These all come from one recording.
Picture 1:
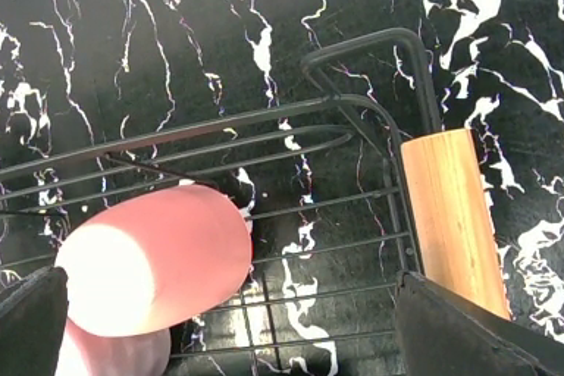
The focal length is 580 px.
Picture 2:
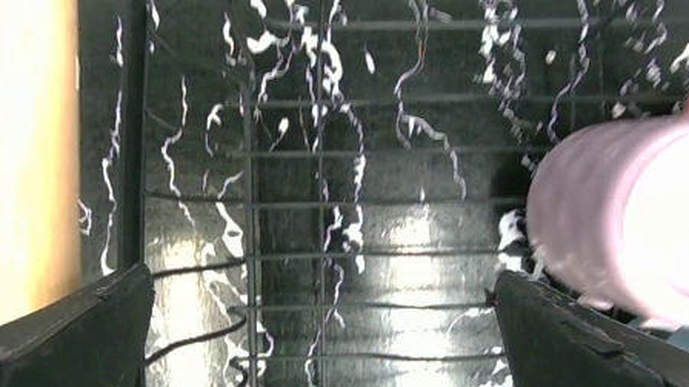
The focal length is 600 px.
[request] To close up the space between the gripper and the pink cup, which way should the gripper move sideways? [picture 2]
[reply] right
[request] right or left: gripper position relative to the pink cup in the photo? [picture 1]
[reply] right
